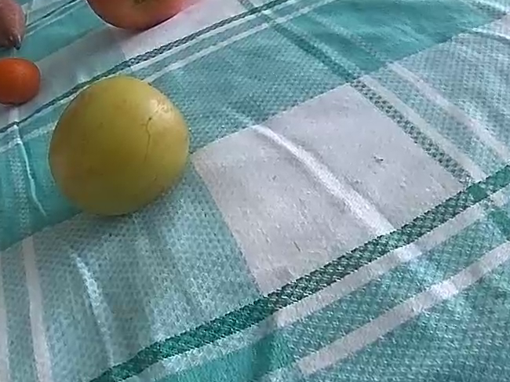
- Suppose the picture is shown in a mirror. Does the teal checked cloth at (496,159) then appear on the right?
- No
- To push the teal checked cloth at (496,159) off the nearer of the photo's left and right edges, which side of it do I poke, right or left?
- Left
